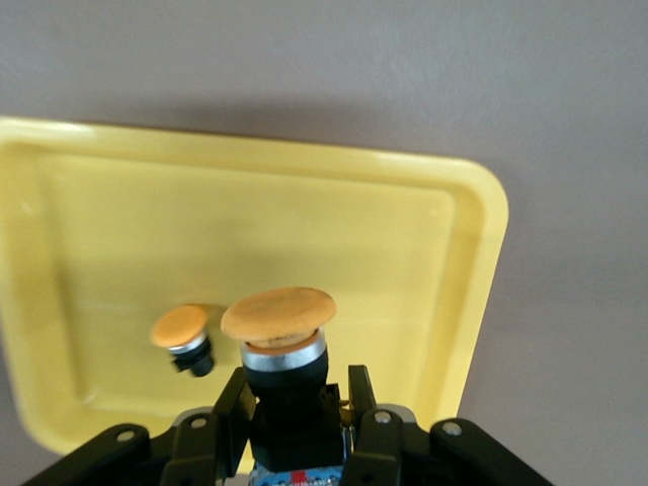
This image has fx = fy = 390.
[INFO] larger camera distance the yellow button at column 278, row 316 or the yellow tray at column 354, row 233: The yellow tray.
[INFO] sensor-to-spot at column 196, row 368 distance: 286 mm.
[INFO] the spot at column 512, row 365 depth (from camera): 301 mm.
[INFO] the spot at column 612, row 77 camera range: 230 mm.
